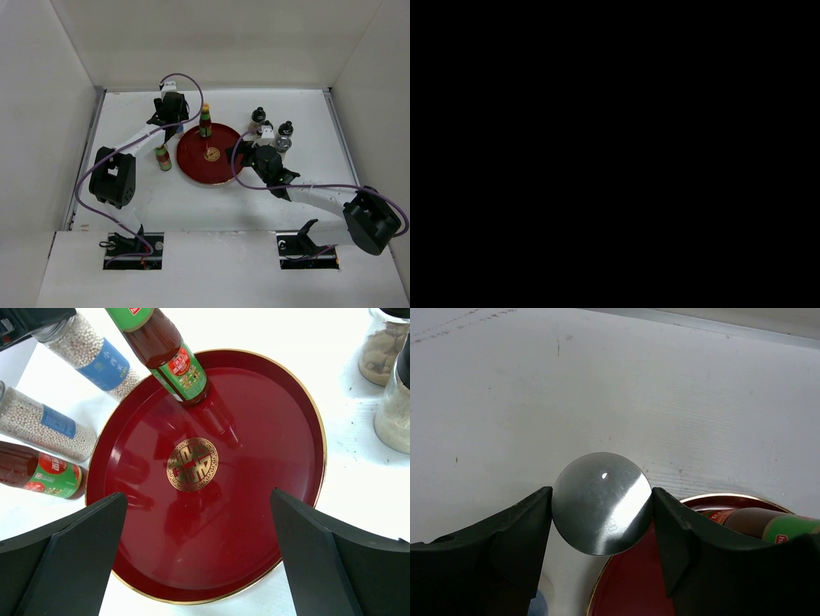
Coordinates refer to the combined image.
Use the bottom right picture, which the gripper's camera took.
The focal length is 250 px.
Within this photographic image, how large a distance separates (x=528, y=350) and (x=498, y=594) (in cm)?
30.9

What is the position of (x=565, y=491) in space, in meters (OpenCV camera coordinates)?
(-0.024, 0.014, 0.137)

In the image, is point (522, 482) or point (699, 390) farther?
point (699, 390)

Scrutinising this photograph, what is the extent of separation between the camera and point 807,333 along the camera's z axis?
1.149 feet

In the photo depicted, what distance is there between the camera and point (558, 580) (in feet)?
0.879

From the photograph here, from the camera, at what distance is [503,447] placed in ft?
0.954

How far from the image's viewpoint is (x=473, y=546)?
66 mm

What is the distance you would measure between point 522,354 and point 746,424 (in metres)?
0.296

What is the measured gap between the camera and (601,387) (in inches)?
12.27

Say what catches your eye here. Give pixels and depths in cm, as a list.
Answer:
- silver-lidded shaker [601,512]: 13.1 cm

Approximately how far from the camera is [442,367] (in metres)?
0.305

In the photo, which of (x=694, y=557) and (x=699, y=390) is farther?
(x=699, y=390)

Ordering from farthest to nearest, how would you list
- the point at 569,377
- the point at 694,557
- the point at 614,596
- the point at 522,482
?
the point at 569,377, the point at 522,482, the point at 614,596, the point at 694,557

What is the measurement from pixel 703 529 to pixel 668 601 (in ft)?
0.737

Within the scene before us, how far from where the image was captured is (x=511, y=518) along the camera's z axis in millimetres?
95

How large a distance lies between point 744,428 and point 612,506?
0.256m

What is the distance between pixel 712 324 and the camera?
0.342m

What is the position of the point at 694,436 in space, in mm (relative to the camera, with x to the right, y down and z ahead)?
(103, -36, 307)
